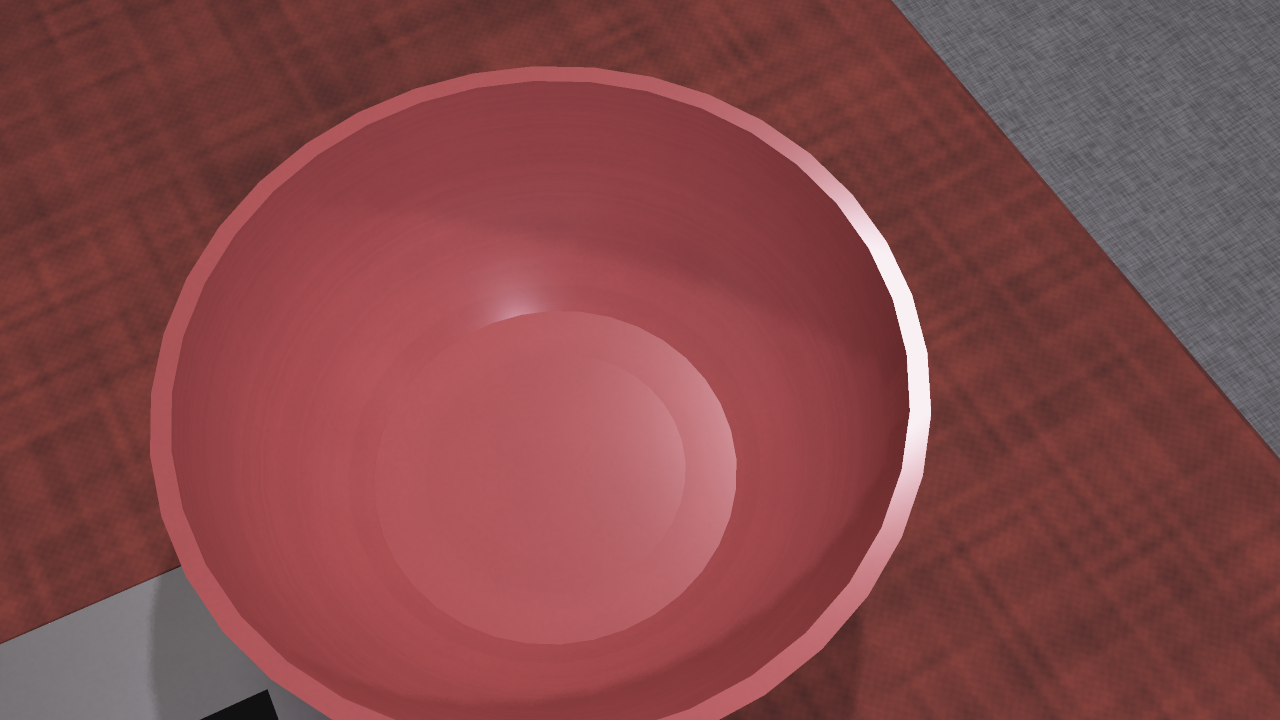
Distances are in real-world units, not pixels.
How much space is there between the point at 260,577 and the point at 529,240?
0.07 metres

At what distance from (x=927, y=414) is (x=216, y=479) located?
104mm

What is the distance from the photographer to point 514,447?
24.6cm

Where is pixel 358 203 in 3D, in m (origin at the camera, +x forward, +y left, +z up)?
(0.242, 0.046, 0.026)

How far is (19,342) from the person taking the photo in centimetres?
26.4

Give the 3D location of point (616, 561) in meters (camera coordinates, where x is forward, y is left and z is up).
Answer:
(0.236, 0.004, -0.032)

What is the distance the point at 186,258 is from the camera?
27.2cm

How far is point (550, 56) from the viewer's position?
0.960 ft

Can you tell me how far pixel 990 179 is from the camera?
278 millimetres

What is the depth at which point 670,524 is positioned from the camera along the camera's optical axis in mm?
239

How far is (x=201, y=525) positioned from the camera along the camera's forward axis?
0.683ft

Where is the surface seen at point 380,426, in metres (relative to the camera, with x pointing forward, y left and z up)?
(0.247, 0.043, -0.011)

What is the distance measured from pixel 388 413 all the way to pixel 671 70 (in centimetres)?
9.2

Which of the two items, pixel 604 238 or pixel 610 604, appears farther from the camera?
pixel 604 238

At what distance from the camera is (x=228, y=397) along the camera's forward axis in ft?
0.74

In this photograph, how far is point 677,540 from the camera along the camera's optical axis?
9.36 inches

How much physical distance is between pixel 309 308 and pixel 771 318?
0.249 ft

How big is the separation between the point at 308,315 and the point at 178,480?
1.71 inches

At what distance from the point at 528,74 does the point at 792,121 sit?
0.216 ft
